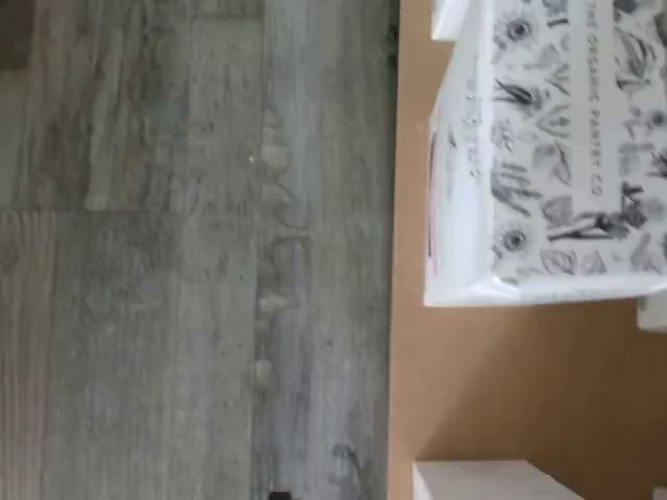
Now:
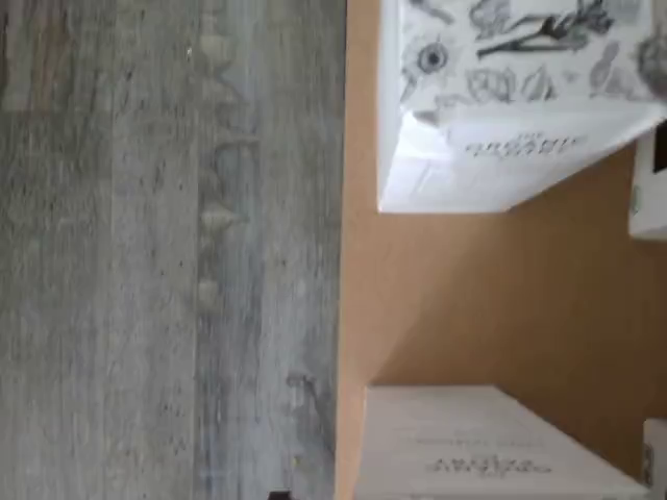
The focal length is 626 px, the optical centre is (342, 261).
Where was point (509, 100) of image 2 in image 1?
[572, 273]
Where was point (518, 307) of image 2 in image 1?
[546, 392]
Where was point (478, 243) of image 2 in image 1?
[511, 335]
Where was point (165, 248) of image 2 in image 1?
[226, 331]
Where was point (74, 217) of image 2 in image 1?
[146, 303]
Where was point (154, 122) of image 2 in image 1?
[219, 220]
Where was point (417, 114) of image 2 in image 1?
[503, 278]
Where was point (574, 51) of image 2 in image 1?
[619, 239]
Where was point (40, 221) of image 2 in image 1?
[115, 306]
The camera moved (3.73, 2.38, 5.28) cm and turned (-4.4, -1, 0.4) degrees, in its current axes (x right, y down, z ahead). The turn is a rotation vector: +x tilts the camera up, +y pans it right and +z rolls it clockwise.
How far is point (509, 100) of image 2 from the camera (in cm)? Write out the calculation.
In image 1: (572, 273)
Lens distortion: small
Corrected for the turn = (572, 273) rotated by (4.4, 1, -0.4) degrees = (585, 223)
Shift in y = 223 - 100 = 123 px
Pixels from centre = 223 - 261 = -38 px
Depth = (focal length · move down - pixels from centre · move ahead) / shift = (626 · 2.38 - (-38) · 5.28) / 123 = (1489.88 - (-200.64)) / 123 = 1690.52 / 123 = 13.7 cm
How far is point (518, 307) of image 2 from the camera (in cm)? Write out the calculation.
In image 1: (546, 392)
Lens distortion: small
Corrected for the turn = (546, 392) rotated by (4.4, 1, -0.4) degrees = (556, 342)
Shift in x = 556 - 518 = 38 px
Pixels from centre = 556 - 342 = 214 px
Depth = (focal length · move right - pixels from centre · move ahead) / shift = (626 · 3.73 - 214 · 5.28) / 38 = (2334.98 - 1129.92) / 38 = 1205.06 / 38 = 31.7 cm
